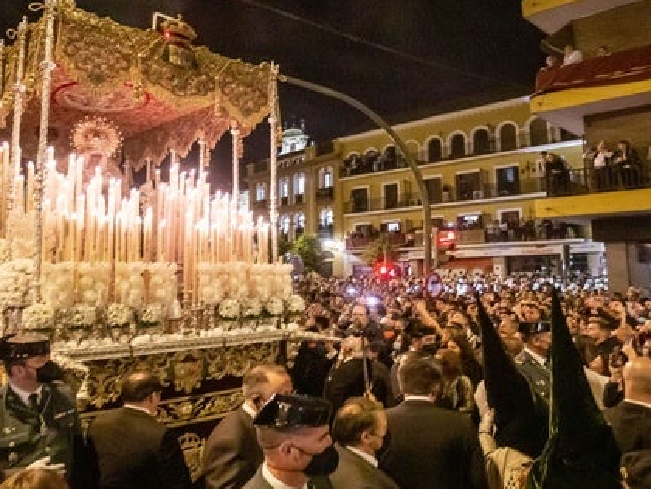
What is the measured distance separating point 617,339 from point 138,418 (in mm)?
6553

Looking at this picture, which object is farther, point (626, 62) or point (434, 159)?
point (434, 159)

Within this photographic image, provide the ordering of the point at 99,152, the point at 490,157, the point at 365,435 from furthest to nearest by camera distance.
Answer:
the point at 490,157
the point at 99,152
the point at 365,435

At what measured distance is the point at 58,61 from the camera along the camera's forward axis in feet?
19.1

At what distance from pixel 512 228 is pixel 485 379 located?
106 feet

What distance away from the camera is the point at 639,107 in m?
16.6

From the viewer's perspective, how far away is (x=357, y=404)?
3.25 m

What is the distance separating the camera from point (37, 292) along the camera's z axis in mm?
5055

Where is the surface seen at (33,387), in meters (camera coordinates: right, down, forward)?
(-1.94, 0.94, 3.58)

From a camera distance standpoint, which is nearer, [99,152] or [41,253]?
[41,253]

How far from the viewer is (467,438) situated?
3468 mm

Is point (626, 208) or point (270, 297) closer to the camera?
point (270, 297)

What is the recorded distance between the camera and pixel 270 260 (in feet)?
25.7

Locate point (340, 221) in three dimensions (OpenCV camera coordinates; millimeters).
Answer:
(1105, -1858, 42044)

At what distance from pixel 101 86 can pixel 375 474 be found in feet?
17.5

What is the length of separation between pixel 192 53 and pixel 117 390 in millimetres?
4267

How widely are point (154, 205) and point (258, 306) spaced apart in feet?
8.77

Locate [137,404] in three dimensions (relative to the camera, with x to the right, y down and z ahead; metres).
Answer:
(-1.31, 1.10, 3.78)

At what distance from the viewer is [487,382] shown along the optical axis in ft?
6.83

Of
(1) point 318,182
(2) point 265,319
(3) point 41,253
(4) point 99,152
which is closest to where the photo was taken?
(3) point 41,253

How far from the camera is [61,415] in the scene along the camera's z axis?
3.59 meters

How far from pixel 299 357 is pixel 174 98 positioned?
12.4ft

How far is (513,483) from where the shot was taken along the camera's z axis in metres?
3.00
